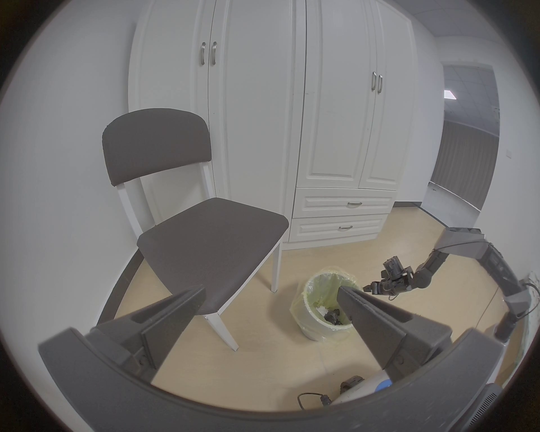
the spot at 236,189 distance from lens - 695 millimeters
the spot at 290,269 vs the spot at 274,296 farther - The spot at 290,269
distance camera to the spot at 324,344 - 465 millimeters
the spot at 195,242 depth (from camera) - 360 millimeters
the spot at 215,168 depth estimate - 622 millimeters
distance from camera to the spot at 214,222 - 445 millimeters
line length the spot at 274,296 to the spot at 195,242 - 505 millimeters
